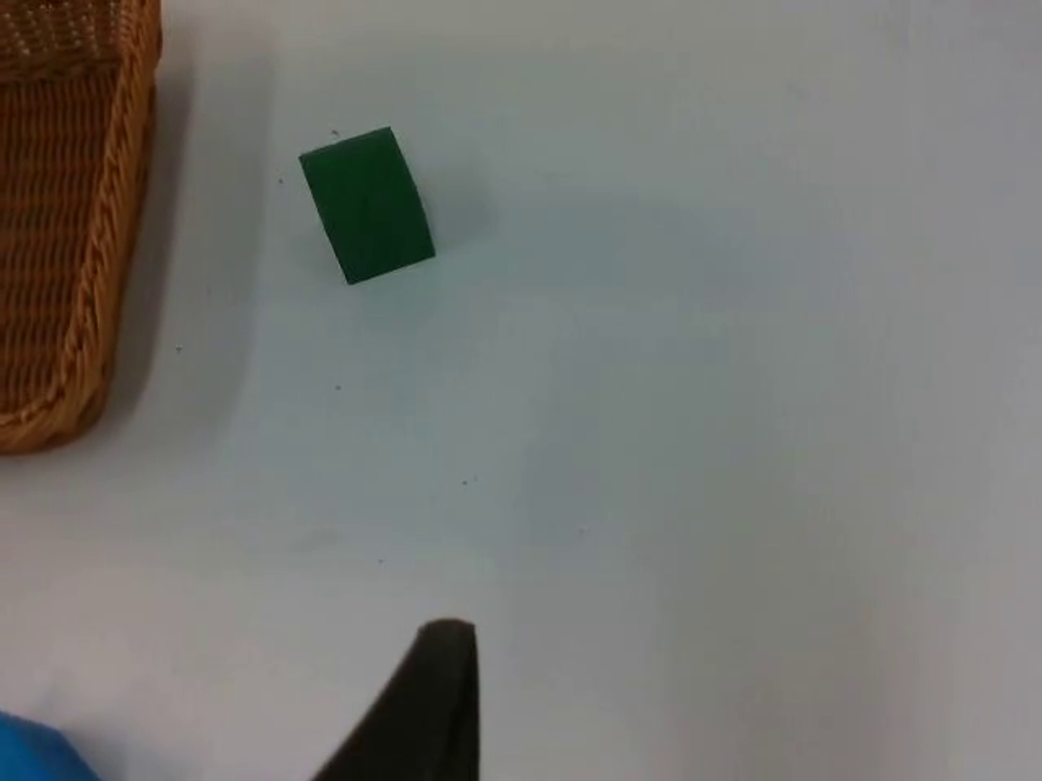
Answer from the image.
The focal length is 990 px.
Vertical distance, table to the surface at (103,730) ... 0.0cm
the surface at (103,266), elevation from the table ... 6.3cm
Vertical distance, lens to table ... 42.7cm
